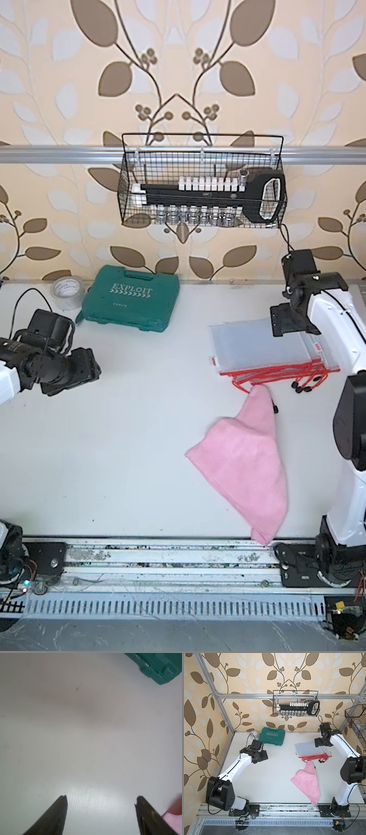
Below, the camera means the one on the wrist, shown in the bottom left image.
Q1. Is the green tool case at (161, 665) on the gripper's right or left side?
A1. right

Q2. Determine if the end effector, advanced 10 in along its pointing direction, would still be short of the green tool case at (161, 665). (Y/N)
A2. N

